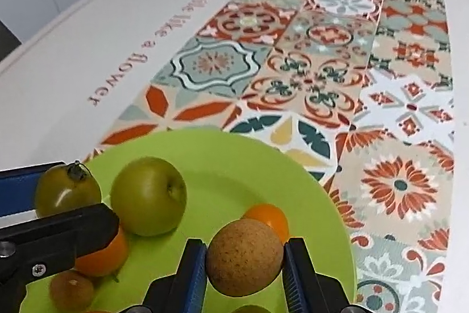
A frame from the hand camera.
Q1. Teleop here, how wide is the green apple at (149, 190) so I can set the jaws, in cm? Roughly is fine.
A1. Maybe 5 cm.

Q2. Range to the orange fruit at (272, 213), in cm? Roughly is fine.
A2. The camera is 20 cm from the orange fruit at (272, 213).

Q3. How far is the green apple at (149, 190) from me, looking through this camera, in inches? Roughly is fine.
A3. I'd say 8 in.

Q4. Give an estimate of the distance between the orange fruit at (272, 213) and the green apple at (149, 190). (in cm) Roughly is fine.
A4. It's about 7 cm.

